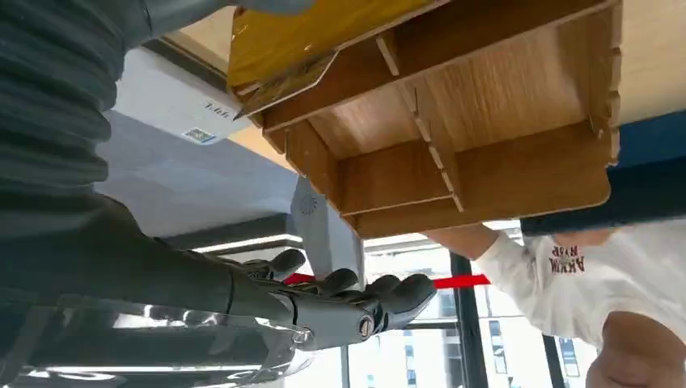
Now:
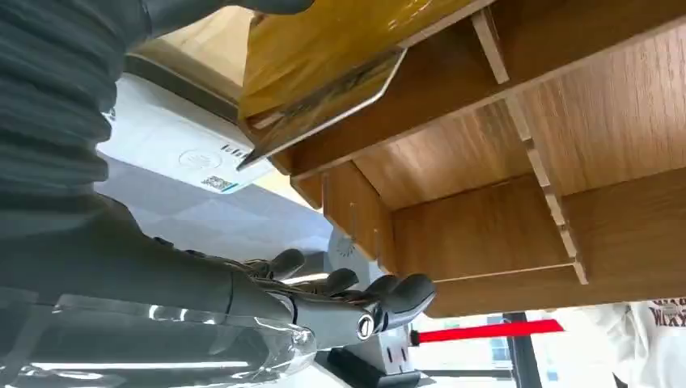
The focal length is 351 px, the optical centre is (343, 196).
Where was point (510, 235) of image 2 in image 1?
[416, 177]
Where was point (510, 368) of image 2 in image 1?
[454, 319]
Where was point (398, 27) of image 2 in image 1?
[333, 36]
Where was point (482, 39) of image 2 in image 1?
[381, 48]
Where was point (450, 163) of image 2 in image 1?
[378, 125]
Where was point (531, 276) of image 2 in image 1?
[430, 207]
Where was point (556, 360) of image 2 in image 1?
[495, 312]
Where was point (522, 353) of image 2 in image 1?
[466, 306]
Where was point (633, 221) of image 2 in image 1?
[494, 170]
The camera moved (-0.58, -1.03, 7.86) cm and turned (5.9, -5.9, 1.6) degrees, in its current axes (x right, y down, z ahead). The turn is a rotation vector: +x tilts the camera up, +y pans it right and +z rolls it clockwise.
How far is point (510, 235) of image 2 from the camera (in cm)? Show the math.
Match in image 1: (416, 177)
Lens distortion: small
Without the rotation = (416, 177) rotated by (-5.9, 5.9, -1.6) degrees = (455, 211)
Parallax in x = 455 − 510 = -55 px
Pixels from centre = 455 − 343 = 112 px
Depth = (focal length × move right − pixels from centre × move ahead) ÷ parallax = (351 × (-0.58) − 112 × 7.86) ÷ (-55) = (-203.58 − 880.32) ÷ (-55) = -1083.9 ÷ (-55) = 19.7 cm
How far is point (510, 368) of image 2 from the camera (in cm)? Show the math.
Match in image 1: (454, 319)
Lens distortion: small
Without the rotation = (454, 319) rotated by (-5.9, 5.9, -1.6) degrees = (505, 363)
Parallax in x = 505 − 510 = -5 px, too small to triangulate
Depth by eye ≈ 302.8 cm
